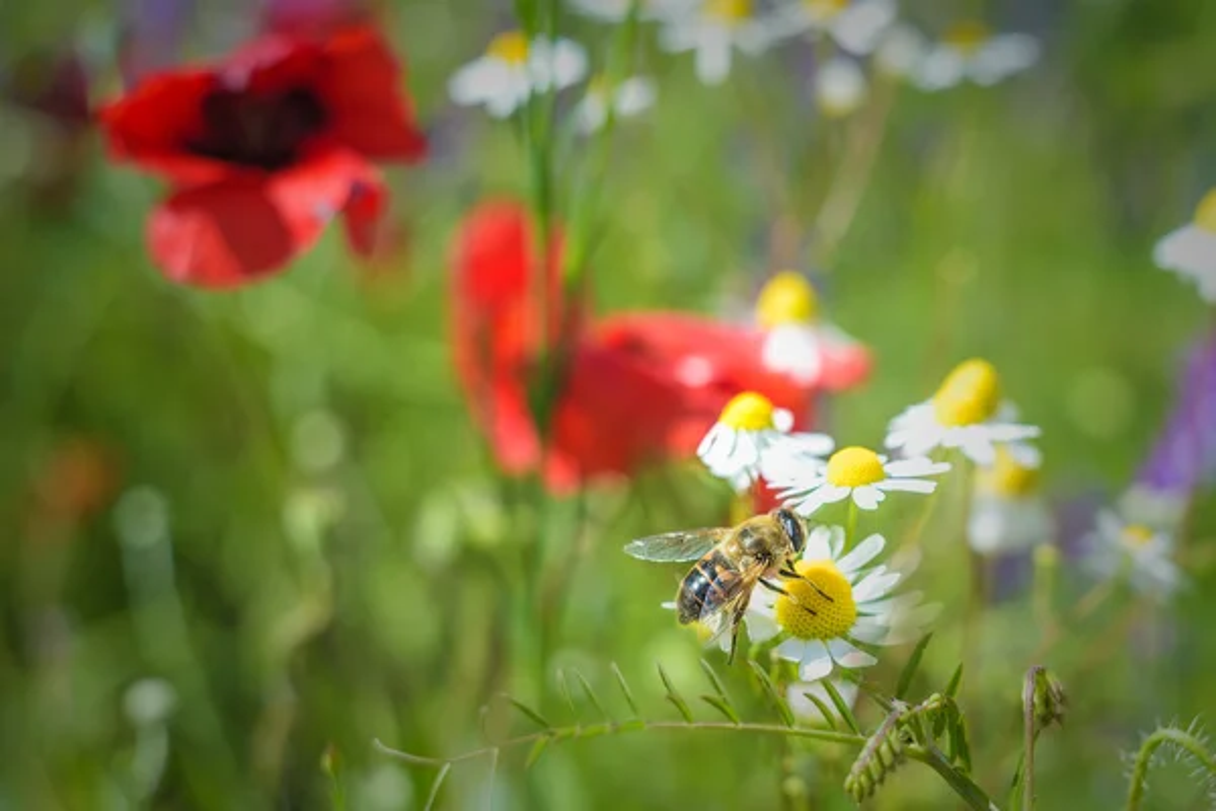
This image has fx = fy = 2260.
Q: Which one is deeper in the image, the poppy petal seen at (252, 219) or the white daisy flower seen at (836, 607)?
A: The poppy petal.
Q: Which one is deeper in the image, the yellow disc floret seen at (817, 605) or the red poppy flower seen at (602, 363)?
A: The red poppy flower.
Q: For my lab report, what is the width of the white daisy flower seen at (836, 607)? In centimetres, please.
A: 1.7cm.
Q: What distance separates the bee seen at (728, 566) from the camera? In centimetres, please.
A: 23.2cm.
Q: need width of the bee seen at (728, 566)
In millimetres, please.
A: 18mm.
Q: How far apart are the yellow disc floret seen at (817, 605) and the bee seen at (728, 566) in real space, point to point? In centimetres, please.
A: 1.2cm.
